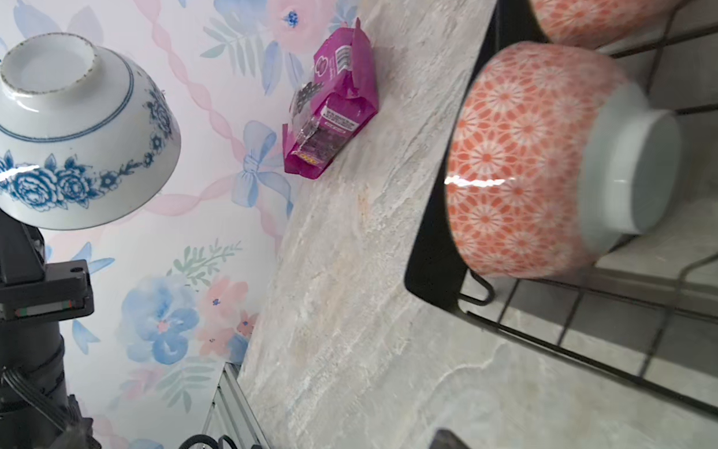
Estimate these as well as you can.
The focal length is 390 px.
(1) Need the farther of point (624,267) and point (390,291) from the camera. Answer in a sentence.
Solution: Point (390,291) is further.
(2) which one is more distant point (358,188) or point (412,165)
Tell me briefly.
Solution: Point (358,188), I'd say.
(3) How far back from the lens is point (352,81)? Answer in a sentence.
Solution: Its depth is about 19.7 in.
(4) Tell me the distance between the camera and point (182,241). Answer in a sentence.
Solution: It's about 23.9 in away.
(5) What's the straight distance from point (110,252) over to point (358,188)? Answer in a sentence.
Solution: It's about 15.7 in.
